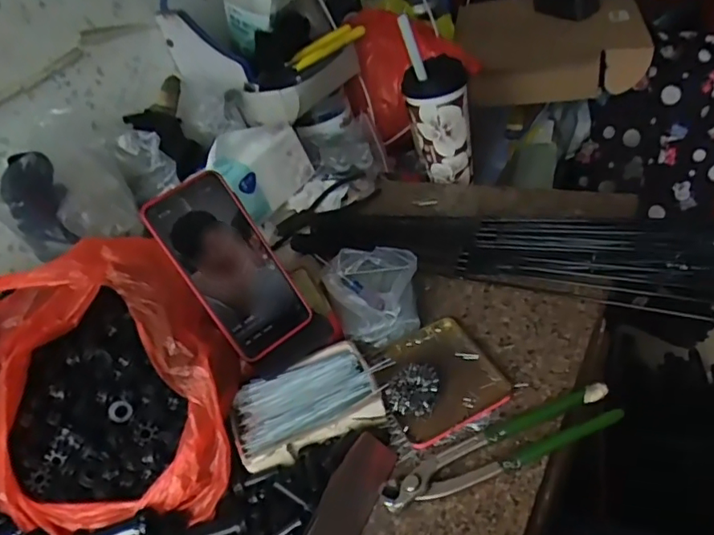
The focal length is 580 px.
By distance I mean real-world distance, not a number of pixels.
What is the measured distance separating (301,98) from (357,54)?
0.470 ft

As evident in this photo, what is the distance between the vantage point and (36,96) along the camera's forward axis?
0.74m

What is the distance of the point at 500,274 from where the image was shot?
603 millimetres

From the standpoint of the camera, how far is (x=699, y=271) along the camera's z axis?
0.53 m

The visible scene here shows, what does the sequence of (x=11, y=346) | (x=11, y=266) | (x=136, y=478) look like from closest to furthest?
(x=136, y=478), (x=11, y=346), (x=11, y=266)

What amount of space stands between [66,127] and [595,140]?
1048mm

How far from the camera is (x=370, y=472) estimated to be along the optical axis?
1.519ft

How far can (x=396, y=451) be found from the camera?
473mm

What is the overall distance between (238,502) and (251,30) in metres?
0.70

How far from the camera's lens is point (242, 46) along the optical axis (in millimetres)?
920

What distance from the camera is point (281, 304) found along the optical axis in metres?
0.54

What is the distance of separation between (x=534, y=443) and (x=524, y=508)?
0.180ft

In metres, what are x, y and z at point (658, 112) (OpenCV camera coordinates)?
(0.636, -0.326, 1.185)

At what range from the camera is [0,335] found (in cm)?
55.5

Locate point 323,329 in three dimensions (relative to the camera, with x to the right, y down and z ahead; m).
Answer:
(-0.031, 0.059, 0.549)

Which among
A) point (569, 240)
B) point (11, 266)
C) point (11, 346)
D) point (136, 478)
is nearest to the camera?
point (136, 478)

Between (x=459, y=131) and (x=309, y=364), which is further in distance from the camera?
(x=459, y=131)

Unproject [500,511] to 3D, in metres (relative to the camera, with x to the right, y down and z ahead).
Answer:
(0.107, 0.181, 0.415)

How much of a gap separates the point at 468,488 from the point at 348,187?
49.4 centimetres

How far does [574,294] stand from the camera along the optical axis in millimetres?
558

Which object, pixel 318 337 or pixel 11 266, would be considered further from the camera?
pixel 11 266

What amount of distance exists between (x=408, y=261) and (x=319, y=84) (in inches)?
15.02

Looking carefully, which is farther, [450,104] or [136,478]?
[450,104]
